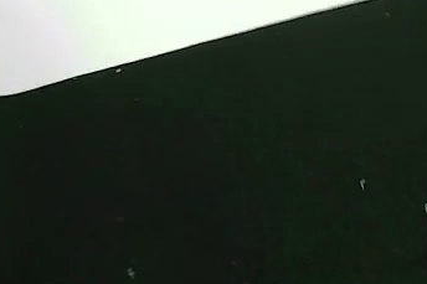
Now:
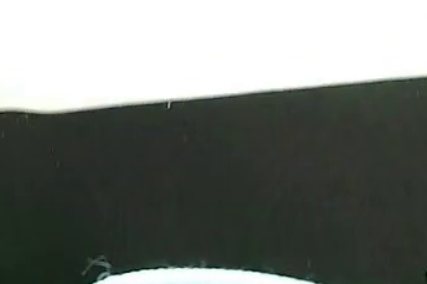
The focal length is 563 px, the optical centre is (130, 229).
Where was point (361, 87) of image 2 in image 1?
[290, 25]
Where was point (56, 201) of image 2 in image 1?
[31, 173]
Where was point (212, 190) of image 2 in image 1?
[167, 141]
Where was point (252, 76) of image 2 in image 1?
[190, 31]
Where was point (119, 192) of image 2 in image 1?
[85, 156]
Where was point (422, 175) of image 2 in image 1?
[351, 97]
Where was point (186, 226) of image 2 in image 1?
[148, 176]
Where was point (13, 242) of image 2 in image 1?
out of view
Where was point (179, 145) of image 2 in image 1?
[133, 105]
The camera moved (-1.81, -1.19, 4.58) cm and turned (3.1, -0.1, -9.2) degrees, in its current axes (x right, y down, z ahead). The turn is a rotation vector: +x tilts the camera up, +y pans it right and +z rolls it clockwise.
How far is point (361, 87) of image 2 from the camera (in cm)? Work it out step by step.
In image 1: (290, 25)
Lens distortion: small
With the camera's turn undone = (290, 25) rotated by (-3.1, 0.1, 9.2) degrees = (316, 86)
Disparity in x = 316 - 361 = -45 px
Pixels from centre = 316 - 130 = 186 px
Depth = (focal length · move right - pixels from centre · move ahead) / disparity = (563 · (-1.81) - 186 · 4.58) / (-45) = (-1019.03 - 851.88) / (-45) = -1870.91 / (-45) = 41.6 cm
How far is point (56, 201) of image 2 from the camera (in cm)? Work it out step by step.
In image 1: (31, 173)
Lens distortion: small
With the camera's turn undone = (31, 173) rotated by (-3.1, 0.1, 9.2) degrees = (40, 189)
Disparity in x = 40 - 56 = -16 px
Pixels from centre = 40 - 130 = -90 px
Depth = (focal length · move right - pixels from centre · move ahead) / disparity = (563 · (-1.81) - (-90) · 4.58) / (-16) = (-1019.03 - (-412.2)) / (-16) = -606.83 / (-16) = 37.9 cm
